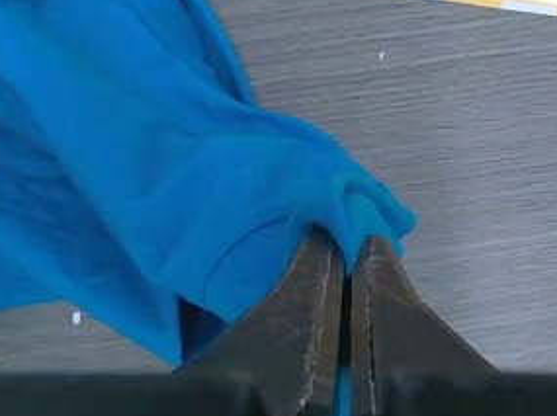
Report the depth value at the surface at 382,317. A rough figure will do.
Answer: 10 centimeters.
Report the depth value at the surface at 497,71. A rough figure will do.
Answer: 33 centimeters.
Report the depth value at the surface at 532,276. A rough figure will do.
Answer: 32 centimeters.
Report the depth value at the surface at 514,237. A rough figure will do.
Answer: 33 centimeters.
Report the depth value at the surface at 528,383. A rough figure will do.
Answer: 3 centimeters.
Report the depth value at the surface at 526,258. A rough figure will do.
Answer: 32 centimeters.
